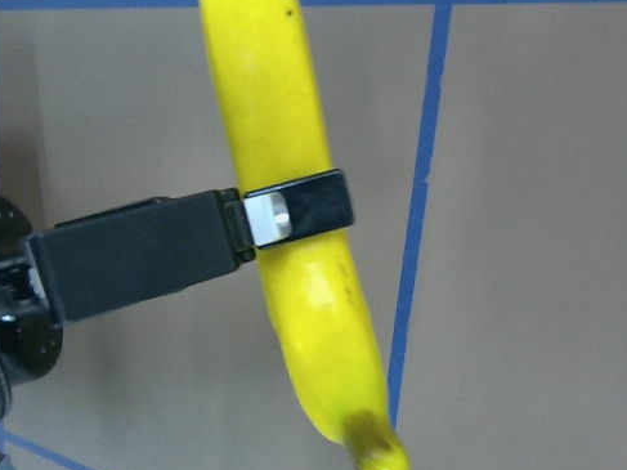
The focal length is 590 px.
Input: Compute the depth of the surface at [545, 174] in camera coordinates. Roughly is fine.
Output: 33 cm
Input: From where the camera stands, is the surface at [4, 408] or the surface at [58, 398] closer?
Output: the surface at [4, 408]
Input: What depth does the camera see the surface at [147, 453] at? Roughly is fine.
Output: 50 cm
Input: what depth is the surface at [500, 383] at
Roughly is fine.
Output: 35 cm
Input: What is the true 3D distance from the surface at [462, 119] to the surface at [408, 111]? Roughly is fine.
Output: 3 cm
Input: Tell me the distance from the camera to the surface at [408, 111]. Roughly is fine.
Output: 36 cm
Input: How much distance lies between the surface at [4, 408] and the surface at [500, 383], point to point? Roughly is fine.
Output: 27 cm
